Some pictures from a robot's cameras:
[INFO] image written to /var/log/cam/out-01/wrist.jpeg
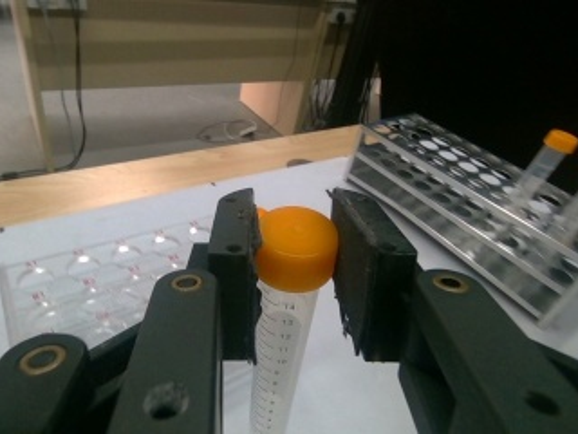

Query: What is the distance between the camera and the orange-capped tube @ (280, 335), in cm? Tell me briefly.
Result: 12.1 cm from the camera.
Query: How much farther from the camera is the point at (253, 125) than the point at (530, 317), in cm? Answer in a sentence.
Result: The point at (253, 125) is 181.3 cm farther back.
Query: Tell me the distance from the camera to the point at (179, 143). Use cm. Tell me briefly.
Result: Looks like 184.7 cm.
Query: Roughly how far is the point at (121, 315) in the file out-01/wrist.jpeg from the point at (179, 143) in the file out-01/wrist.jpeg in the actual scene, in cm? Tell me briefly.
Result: ~176.5 cm
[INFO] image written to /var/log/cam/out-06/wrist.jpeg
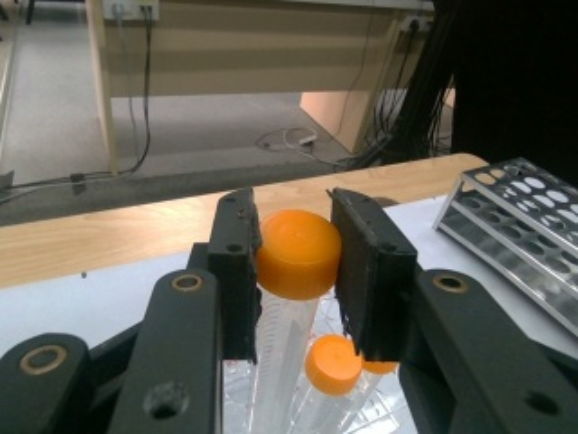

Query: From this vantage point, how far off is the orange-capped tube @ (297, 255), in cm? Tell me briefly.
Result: Depth: 9.7 cm.
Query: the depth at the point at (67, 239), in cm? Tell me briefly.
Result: About 35.6 cm from the camera.
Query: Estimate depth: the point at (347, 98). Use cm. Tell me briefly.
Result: Around 193.2 cm.
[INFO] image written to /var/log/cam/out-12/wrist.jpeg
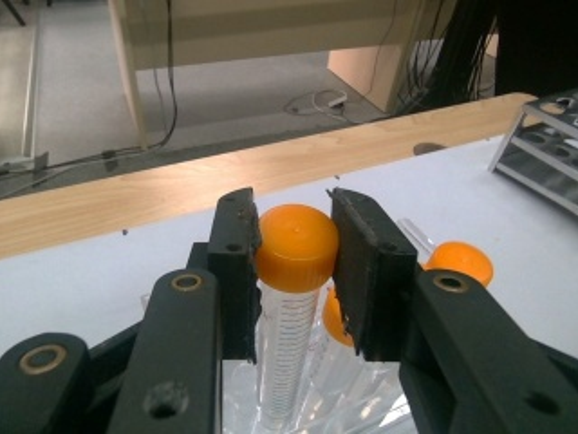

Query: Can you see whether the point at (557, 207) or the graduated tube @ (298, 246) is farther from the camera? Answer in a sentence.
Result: The point at (557, 207) sits farther back.
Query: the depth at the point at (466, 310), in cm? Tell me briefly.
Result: 6.7 cm from the camera.
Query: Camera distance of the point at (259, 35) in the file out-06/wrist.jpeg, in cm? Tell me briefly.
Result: 141.7 cm or so.
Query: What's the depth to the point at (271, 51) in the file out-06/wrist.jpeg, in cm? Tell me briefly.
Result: 147.9 cm, roughly.
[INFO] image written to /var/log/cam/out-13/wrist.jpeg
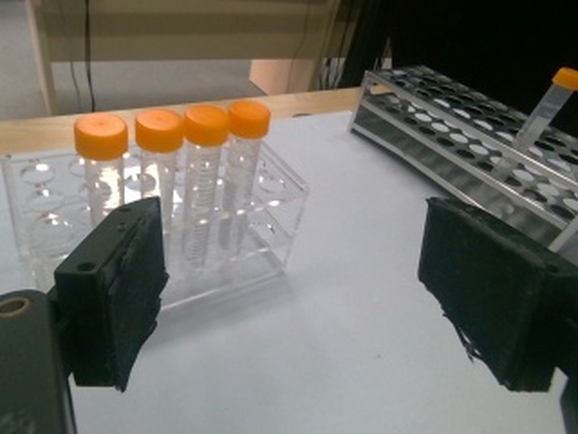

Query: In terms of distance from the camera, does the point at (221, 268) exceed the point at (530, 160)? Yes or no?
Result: no
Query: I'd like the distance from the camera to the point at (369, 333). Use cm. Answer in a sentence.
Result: I'd estimate 25.5 cm.
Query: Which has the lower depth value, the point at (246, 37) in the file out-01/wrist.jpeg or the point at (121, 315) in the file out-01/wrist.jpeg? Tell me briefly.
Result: Looks like the point at (121, 315) in the file out-01/wrist.jpeg.
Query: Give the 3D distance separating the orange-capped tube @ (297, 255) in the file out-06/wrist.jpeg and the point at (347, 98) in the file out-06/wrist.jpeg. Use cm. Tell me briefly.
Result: ~194.4 cm
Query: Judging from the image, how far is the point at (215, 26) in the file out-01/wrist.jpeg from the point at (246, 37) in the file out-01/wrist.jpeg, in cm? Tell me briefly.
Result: Somewhere around 13.9 cm.
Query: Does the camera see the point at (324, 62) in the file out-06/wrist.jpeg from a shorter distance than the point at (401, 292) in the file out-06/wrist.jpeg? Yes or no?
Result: no
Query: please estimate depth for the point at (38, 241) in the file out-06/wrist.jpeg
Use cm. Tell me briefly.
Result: Looks like 34.8 cm.
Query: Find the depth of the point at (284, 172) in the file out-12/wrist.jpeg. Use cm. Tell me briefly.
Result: Looks like 41.4 cm.
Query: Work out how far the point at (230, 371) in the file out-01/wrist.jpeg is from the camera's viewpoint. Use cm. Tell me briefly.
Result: Roughly 25.3 cm from the viewpoint.
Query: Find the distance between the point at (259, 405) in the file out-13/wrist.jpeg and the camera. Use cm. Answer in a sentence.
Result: The point at (259, 405) in the file out-13/wrist.jpeg sits about 20.2 cm away.
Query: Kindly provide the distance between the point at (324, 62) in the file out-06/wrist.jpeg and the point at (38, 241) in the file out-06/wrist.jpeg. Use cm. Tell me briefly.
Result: Around 145.2 cm, point to point.
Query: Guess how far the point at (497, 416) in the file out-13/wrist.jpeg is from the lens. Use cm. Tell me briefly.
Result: 23.0 cm, roughly.
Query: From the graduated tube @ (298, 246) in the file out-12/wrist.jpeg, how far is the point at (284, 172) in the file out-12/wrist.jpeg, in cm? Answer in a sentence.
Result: My estimate is 32.1 cm.
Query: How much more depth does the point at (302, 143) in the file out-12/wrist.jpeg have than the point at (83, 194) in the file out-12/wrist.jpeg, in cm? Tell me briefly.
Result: Estimated 9.9 cm.
